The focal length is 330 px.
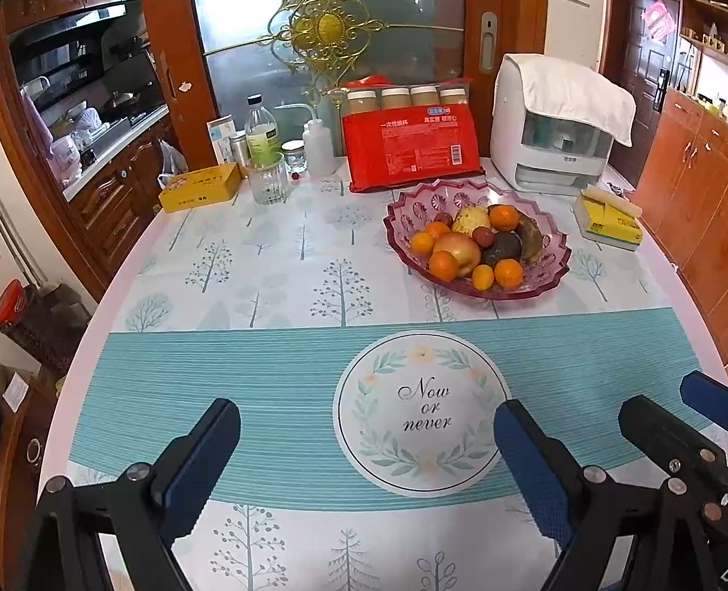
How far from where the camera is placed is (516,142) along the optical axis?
0.560 meters

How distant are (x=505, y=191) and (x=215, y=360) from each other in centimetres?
53.0

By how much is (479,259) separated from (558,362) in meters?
0.177

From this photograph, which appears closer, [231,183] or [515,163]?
[515,163]

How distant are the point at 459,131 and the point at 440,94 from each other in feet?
0.297

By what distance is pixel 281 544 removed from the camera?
0.256m

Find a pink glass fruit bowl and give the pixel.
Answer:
[549,275]

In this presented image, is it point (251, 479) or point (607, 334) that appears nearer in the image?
point (251, 479)

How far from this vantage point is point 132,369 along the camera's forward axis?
15.70 inches

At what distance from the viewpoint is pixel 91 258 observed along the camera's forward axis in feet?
3.465

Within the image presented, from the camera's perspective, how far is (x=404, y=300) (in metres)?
0.458

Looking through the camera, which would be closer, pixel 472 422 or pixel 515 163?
pixel 472 422

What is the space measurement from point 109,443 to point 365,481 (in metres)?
0.348

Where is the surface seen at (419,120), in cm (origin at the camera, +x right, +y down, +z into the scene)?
(10.7, -34.2, 58.1)

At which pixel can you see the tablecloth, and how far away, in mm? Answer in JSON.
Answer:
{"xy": [257, 378], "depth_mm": 387}

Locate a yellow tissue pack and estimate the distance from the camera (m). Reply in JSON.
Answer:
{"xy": [609, 219], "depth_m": 0.500}

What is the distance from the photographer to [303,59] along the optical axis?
0.620 metres

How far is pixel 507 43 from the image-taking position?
0.543 metres

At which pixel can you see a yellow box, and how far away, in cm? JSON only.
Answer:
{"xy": [200, 189], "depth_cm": 65.1}

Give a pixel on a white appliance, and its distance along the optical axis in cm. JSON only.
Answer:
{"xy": [555, 129], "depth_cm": 52.9}

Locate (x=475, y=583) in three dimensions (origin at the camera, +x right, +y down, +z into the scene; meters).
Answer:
(0.109, 0.276, 0.217)

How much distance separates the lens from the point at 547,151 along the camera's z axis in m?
0.547

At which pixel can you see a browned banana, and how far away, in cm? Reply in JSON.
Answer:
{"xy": [530, 238], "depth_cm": 44.6}
